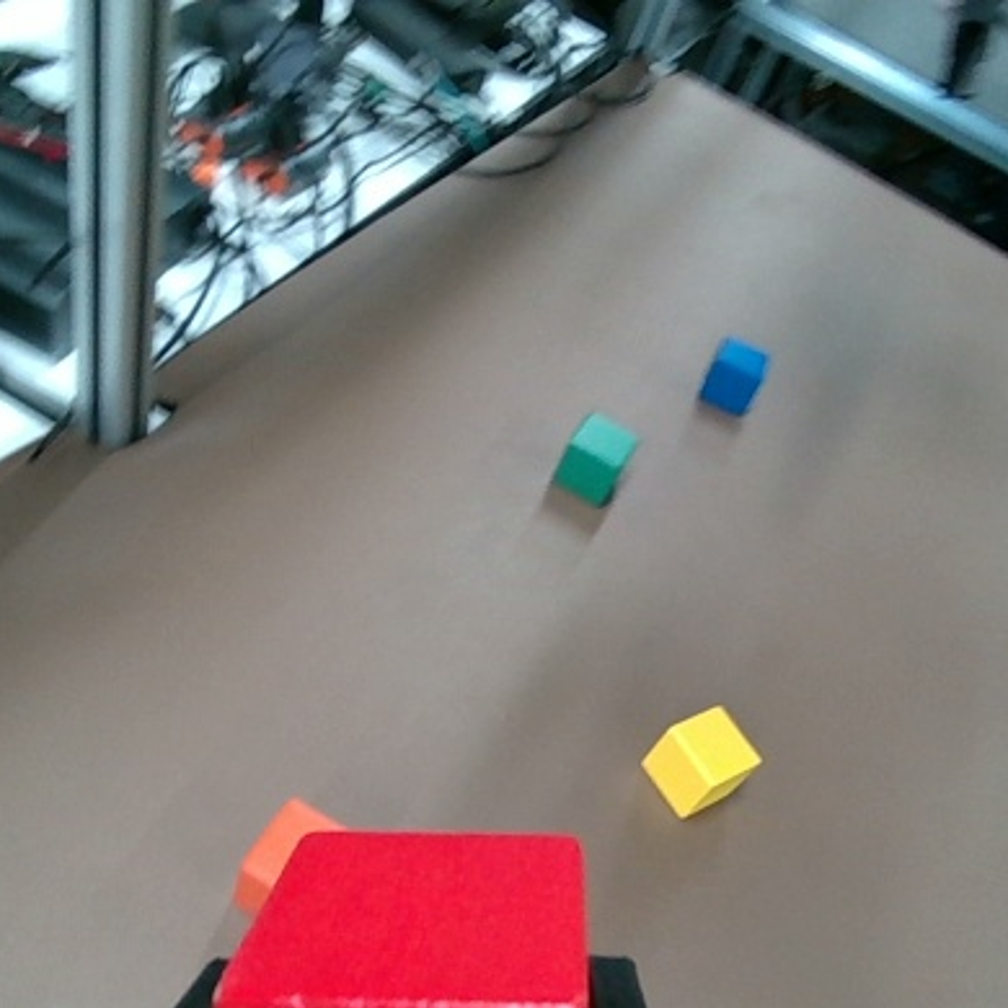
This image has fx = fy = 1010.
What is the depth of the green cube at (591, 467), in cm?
84.6
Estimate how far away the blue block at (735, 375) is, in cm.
96.5
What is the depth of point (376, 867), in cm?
16.1
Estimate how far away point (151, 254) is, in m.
0.613
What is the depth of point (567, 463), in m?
0.840
